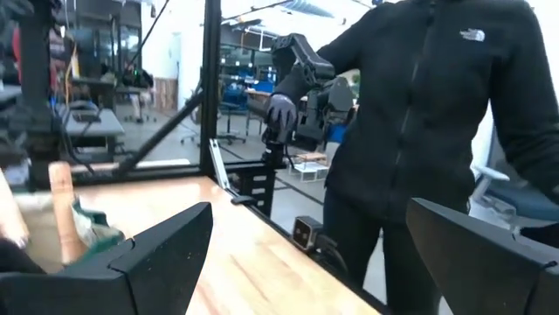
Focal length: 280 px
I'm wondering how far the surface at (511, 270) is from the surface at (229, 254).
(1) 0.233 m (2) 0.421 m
2
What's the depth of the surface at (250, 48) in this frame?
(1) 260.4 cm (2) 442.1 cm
2
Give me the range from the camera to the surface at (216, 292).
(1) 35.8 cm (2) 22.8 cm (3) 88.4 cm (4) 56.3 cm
1
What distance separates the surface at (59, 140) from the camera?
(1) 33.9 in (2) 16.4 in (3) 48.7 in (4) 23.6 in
4
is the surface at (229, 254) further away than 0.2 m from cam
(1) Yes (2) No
1
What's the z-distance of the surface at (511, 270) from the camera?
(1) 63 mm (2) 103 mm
1
